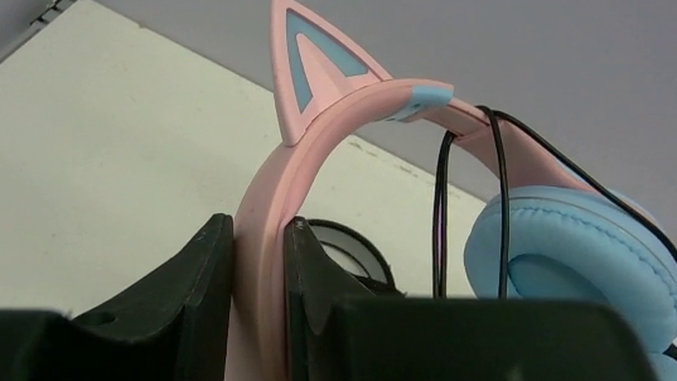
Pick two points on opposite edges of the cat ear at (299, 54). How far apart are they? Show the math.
Actual size ≈ 3.5 cm
Edge pixels: (272, 14), (333, 104)
Apparent size = sqrt((333 - 272)^2 + (104 - 14)^2) = 109 px
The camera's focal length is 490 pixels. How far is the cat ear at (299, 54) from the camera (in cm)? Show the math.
Distance from the camera = focal length * actual size / apparent size = 490 * 3.5 / 109 = 15.7 cm
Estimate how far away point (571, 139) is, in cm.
53.7
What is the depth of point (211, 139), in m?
0.587
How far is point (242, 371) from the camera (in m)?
0.127
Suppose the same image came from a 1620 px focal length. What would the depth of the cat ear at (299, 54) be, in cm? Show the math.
Distance from the camera = focal length * actual size / apparent size = 1620 * 3.5 / 109 = 52.0 cm
